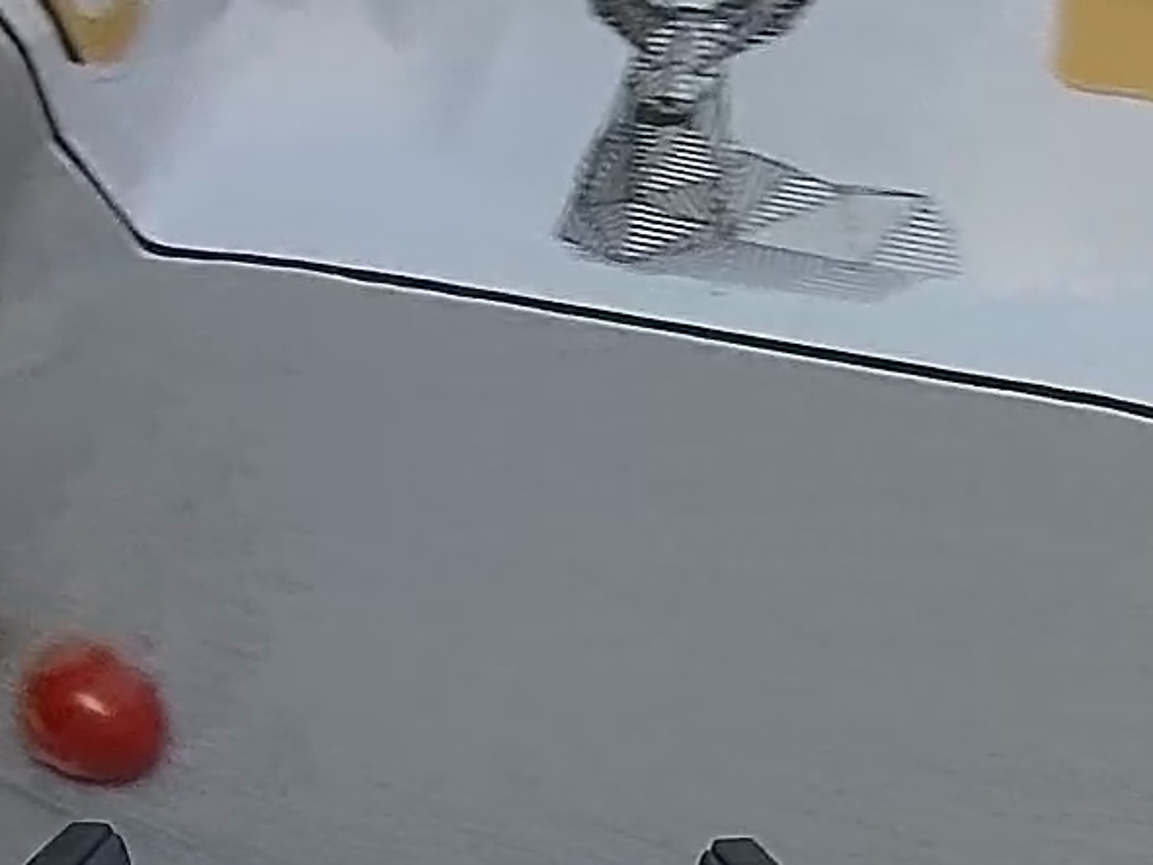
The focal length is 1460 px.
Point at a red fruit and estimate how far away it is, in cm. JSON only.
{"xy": [94, 709], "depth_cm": 29.3}
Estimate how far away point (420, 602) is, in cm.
33.9
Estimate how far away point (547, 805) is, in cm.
28.8
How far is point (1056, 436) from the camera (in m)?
0.35
